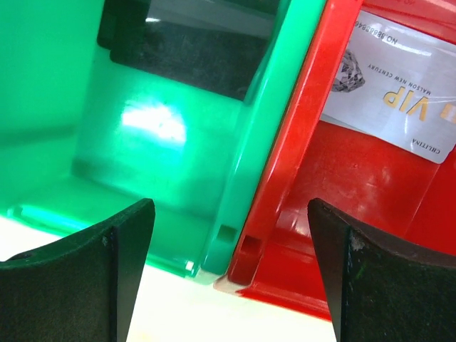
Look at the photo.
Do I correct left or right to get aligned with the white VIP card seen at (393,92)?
Right

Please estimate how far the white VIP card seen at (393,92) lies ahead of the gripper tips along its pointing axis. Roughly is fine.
0.05 m

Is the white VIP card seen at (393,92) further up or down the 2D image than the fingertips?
Up

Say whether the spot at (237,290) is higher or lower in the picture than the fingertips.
Lower

